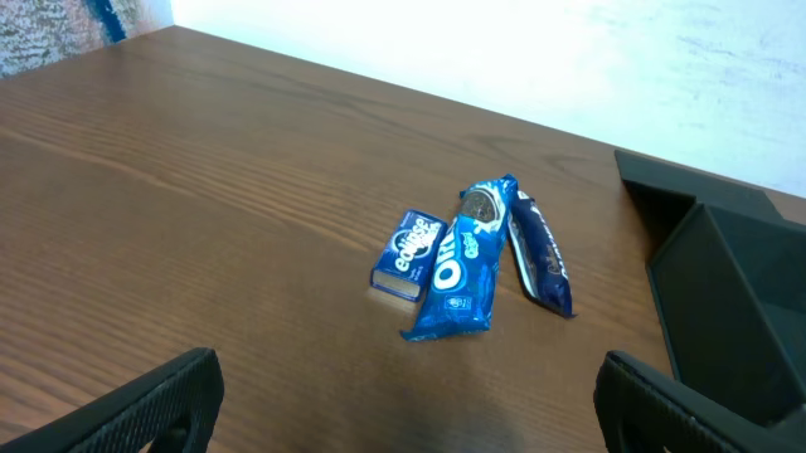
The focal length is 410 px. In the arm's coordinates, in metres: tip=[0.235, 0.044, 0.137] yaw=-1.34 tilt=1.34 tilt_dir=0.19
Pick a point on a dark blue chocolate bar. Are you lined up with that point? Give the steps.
Dark blue chocolate bar: at (401, 271)
Where the gripper would land, going straight down: below the image
Error right in the image ≈ 0.019 m
Error up in the image ≈ 0.153 m
Image right, in the arm's axes = (cos(yaw), sin(yaw)) = (cos(-1.34), sin(-1.34)) = (0.229, -0.973)
Image up, in the arm's axes = (-sin(yaw), cos(yaw)) = (0.973, 0.229)
Move = error right × image right + error up × image up = 0.019 × (0.229, -0.973) + 0.153 × (0.973, 0.229) = (0.153, 0.017) m
Target = tip + move = (0.235, 0.044) + (0.153, 0.017) = (0.388, 0.061) m
Distance to move = √(0.153² + 0.017²) = 0.154 m
Lined up (within 0.02 m)? 0.154 ≥ 0.02, so no
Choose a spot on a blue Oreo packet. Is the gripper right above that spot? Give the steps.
Blue Oreo packet: at (457, 306)
Where the gripper would land, going straight down: below the image
Error right in the image ≈ 0.055 m
Error up in the image ≈ 0.119 m
Image right, in the arm's axes = (cos(yaw), sin(yaw)) = (cos(-1.34), sin(-1.34)) = (0.229, -0.973)
Image up, in the arm's axes = (-sin(yaw), cos(yaw)) = (0.973, 0.229)
Move = error right × image right + error up × image up = 0.055 × (0.229, -0.973) + 0.119 × (0.973, 0.229) = (0.128, -0.026) m
Target = tip + move = (0.235, 0.044) + (0.128, -0.026) = (0.363, 0.018) m
Distance to move = √(0.128² + (-0.026)²) = 0.131 m
Lined up (within 0.02 m)? 0.131 ≥ 0.02, so no
